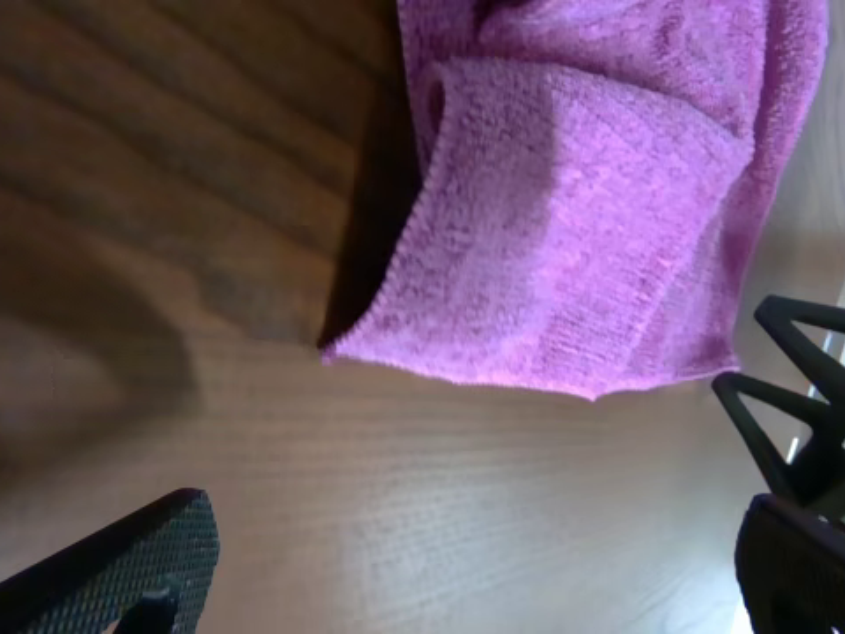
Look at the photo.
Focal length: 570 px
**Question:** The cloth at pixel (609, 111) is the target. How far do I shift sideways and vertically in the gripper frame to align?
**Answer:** Right by 3.8 cm / up by 5.4 cm.

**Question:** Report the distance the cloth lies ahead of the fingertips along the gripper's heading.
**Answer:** About 9.2 cm.

